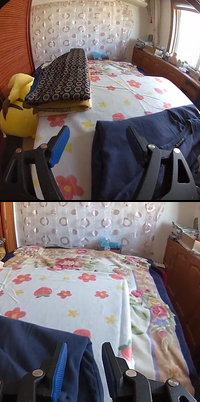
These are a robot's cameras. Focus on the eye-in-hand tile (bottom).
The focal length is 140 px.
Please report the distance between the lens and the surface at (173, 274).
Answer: 166.2 centimeters
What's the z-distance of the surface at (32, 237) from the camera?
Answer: 199.0 centimeters
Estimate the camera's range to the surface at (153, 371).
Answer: 41.3 centimeters
